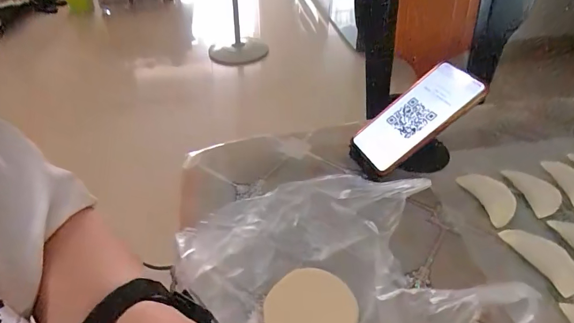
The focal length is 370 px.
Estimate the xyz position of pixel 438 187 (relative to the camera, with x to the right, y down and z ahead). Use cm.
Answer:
(17.5, 3.0, 43.9)

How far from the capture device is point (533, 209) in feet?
1.397

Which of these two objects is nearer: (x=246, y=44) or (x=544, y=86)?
(x=544, y=86)

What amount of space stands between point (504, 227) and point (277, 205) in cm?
24.6

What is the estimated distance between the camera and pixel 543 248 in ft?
1.266

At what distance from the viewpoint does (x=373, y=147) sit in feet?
1.576

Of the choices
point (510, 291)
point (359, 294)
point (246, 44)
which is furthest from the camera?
point (246, 44)

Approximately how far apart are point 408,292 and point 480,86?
10.30 inches

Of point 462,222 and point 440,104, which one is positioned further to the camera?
point 440,104

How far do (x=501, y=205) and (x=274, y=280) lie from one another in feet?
0.886

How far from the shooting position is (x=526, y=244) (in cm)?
39.1

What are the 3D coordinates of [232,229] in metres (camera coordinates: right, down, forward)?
(-0.058, 0.071, 0.392)

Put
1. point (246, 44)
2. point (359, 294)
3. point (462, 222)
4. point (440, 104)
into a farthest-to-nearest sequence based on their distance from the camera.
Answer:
point (246, 44)
point (440, 104)
point (462, 222)
point (359, 294)

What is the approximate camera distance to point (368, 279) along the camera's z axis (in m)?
0.355

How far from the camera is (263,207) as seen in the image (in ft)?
1.318

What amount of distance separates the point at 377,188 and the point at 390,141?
0.310ft

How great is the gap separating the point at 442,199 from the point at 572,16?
0.772ft

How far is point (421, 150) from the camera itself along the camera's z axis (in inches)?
18.17

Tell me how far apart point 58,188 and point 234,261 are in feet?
0.571

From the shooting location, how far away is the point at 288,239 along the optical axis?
1.299ft

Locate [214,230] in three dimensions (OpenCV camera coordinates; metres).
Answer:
(-0.075, 0.071, 0.386)

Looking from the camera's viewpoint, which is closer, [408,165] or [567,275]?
[567,275]

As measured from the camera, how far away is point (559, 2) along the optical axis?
0.383 m
